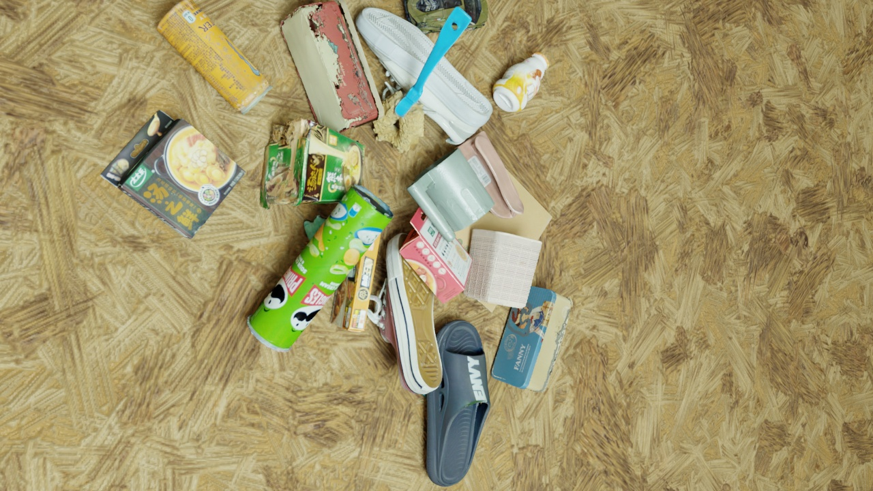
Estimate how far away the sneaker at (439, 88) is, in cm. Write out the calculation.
Edge pixels: (365, 7), (474, 134)
Actual size parallel to the image plane ~ 25.0 cm
Size in pixels = sqrt((474 - 365)**2 + (134 - 7)**2) = 167 px
Focal length ~ 630 px
Depth = focal length * actual size / size in pixels = 630 * 25.0 / 167 = 94.3 cm
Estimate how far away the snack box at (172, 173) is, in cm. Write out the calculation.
Edge pixels: (132, 138), (216, 208)
Actual size parallel to the image plane ~ 13.8 cm
Size in pixels = sqrt((216 - 132)**2 + (208 - 138)**2) = 109 px
Depth = focal length * actual size / size in pixels = 630 * 13.8 / 109 = 79.8 cm
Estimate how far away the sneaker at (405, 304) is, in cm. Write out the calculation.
Edge pixels: (399, 233), (424, 394)
Actual size parallel to the image plane ~ 23.9 cm
Size in pixels = sqrt((424 - 399)**2 + (394 - 233)**2) = 163 px
Depth = focal length * actual size / size in pixels = 630 * 23.9 / 163 = 92.4 cm
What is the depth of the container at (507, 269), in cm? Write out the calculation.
Edge pixels: (507, 233), (495, 304)
Actual size parallel to the image plane ~ 11.6 cm
Size in pixels = sqrt((507 - 495)**2 + (304 - 233)**2) = 72 px
Depth = focal length * actual size / size in pixels = 630 * 11.6 / 72 = 101.5 cm
